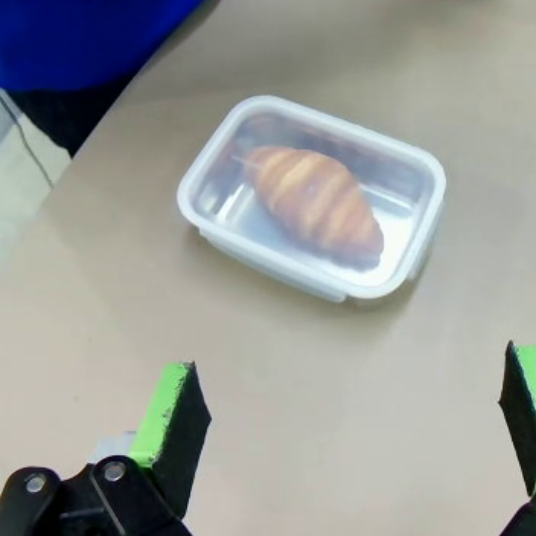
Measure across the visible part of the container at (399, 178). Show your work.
Physical size ≈ 19.4 cm
Edges: (197, 158), (428, 244)
Size in pixels = √((428 - 197)² + (244 - 158)²) = 246 px
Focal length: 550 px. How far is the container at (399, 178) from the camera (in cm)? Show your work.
Distance from the camera = focal length × physical size / size in pixels = 550 × 19.4 / 246 = 43.4 cm
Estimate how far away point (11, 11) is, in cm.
42.1
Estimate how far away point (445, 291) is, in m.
0.440
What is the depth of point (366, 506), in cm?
36.0
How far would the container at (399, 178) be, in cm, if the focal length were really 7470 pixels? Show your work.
Distance from the camera = focal length × physical size / size in pixels = 7470 × 19.4 / 246 = 589.1 cm
